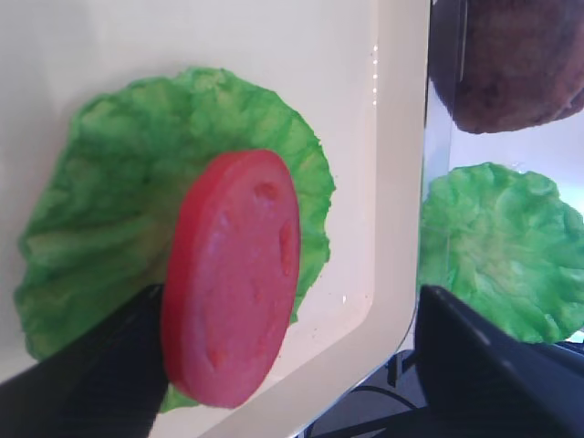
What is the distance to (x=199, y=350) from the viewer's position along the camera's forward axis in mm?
108

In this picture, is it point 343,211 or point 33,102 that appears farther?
point 343,211

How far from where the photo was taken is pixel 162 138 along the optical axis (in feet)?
0.461

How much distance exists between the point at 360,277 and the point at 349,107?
103 millimetres

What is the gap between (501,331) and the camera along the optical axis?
9.3 centimetres

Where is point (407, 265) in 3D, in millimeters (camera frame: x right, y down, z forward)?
(67, 39, 261)

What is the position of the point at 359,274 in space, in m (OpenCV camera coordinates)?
(0.039, 0.044, 0.264)

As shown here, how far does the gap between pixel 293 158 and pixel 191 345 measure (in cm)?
9.3

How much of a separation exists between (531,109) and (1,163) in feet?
0.681

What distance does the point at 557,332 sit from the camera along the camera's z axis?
269 millimetres

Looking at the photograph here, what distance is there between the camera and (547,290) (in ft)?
0.881

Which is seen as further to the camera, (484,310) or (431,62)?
(484,310)

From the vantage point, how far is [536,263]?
268 mm

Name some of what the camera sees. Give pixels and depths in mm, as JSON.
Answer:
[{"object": "tomato slice", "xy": [233, 275], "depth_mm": 117}, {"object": "lettuce", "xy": [119, 210], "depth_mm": 135}]

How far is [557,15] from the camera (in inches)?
7.38

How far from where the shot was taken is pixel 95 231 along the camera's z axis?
0.131 metres

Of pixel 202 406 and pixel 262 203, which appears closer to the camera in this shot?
pixel 262 203

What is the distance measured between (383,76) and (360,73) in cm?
1.5
